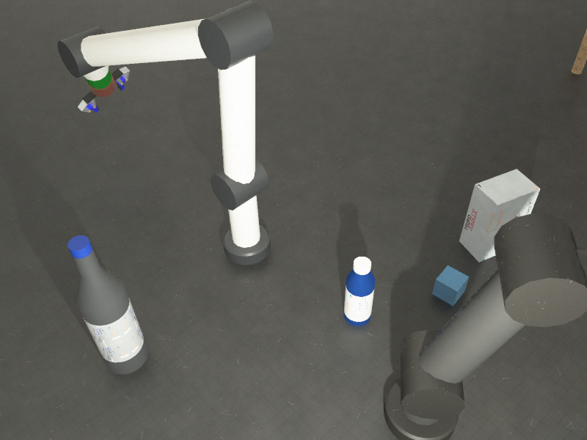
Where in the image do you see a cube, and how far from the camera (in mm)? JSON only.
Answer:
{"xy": [450, 285], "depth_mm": 1059}

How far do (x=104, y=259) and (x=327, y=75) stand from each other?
865 millimetres

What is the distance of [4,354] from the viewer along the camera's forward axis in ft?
3.371

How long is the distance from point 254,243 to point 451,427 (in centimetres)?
50.7

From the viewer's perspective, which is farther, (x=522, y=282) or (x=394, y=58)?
(x=394, y=58)

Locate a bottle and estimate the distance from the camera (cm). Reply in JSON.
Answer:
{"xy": [359, 292], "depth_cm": 98.3}

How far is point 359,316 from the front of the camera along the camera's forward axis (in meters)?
1.032

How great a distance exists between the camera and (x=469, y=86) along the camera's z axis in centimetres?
161.8

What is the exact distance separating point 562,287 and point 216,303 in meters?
0.670

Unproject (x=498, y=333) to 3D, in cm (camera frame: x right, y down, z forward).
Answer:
(25.0, 13.8, 68.9)

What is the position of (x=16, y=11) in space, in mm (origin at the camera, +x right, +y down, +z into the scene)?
(-993, -749, 2027)

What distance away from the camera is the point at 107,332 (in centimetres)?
90.2

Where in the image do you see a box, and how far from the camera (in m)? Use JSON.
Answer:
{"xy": [495, 210], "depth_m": 1.052}

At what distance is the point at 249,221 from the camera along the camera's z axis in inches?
43.42

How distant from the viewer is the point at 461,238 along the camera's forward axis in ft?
3.899

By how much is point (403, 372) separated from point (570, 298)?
0.297 metres

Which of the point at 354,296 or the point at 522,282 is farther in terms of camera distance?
the point at 354,296

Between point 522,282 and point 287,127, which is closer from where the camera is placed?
point 522,282

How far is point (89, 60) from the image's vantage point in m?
1.073

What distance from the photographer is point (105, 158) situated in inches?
56.06
